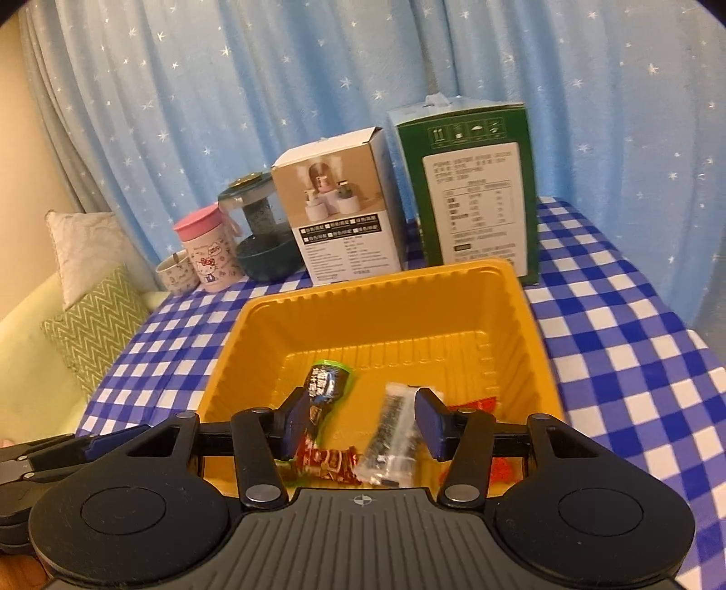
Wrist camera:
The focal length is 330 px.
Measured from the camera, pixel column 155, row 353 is 466 mm away.
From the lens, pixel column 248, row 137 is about 689 mm away.
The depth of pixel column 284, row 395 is 331 mm.
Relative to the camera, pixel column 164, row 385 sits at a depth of 393 mm.
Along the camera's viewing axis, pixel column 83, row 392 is 928 mm out.
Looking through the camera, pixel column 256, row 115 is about 649 mm away.
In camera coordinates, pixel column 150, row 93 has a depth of 662 mm.
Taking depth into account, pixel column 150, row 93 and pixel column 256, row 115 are 391 mm apart.
